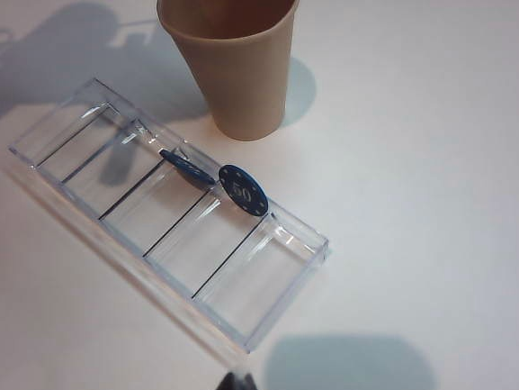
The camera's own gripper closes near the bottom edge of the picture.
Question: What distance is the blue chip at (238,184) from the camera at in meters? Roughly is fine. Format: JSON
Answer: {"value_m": 0.24}

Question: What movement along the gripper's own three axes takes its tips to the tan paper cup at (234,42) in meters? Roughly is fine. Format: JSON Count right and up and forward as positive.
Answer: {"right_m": -0.02, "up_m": 0.05, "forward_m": 0.16}

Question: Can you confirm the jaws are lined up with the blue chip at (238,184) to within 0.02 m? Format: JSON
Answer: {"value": false}

